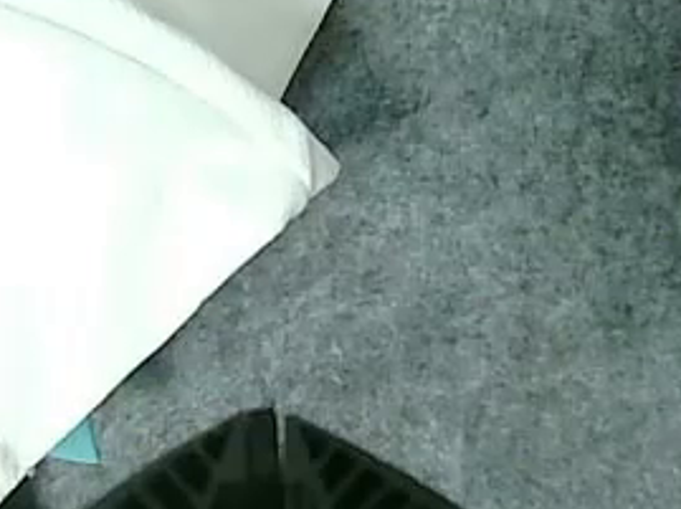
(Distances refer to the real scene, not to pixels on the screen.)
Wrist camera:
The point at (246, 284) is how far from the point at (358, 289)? Just about 1.0 inches.
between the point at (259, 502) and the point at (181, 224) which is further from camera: The point at (181, 224), it's more distant.
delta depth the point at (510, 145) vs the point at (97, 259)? Roughly 1.6 inches farther from the camera.
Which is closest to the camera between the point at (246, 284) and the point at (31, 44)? The point at (31, 44), by the look of it.
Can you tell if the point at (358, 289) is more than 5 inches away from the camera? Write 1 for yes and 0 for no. 1
